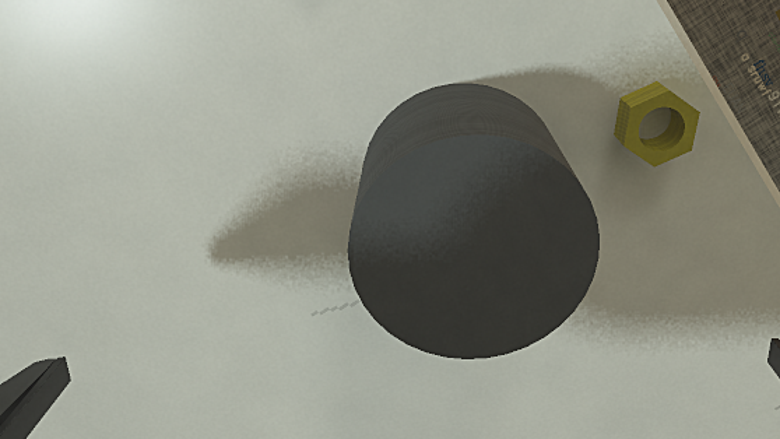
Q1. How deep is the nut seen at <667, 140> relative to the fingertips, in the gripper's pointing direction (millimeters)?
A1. Around 30 mm

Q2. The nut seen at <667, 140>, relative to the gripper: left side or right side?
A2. Right

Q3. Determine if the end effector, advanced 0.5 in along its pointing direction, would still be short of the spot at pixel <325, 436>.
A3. Yes

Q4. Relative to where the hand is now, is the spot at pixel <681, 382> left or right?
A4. Right

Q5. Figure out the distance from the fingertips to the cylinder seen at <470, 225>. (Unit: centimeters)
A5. Around 2.3 cm

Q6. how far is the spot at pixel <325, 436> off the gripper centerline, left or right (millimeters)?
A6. 23 mm to the left

